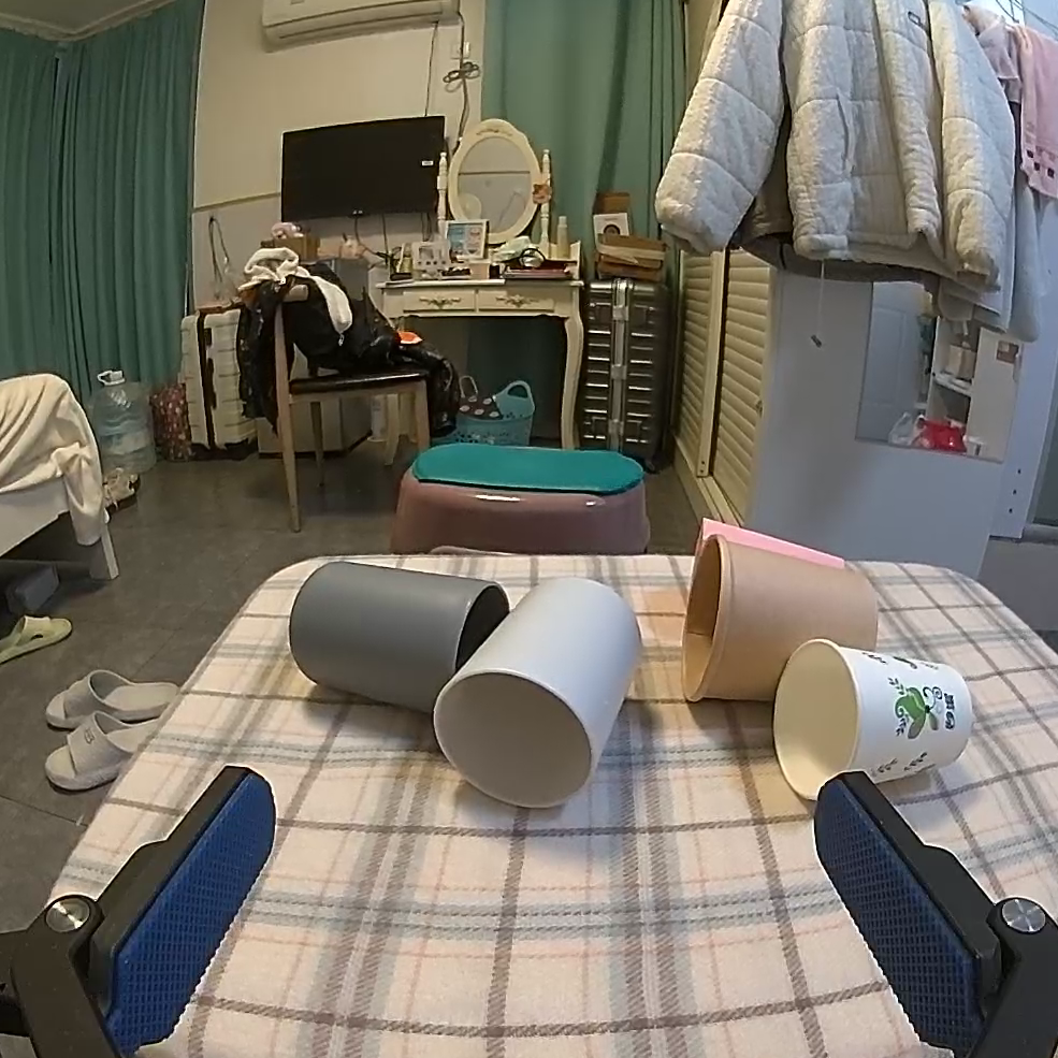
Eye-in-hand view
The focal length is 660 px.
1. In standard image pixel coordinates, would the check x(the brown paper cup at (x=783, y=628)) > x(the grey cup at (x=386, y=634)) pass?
Yes
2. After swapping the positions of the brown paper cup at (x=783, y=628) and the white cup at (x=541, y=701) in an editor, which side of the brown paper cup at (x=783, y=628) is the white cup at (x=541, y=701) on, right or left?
Right
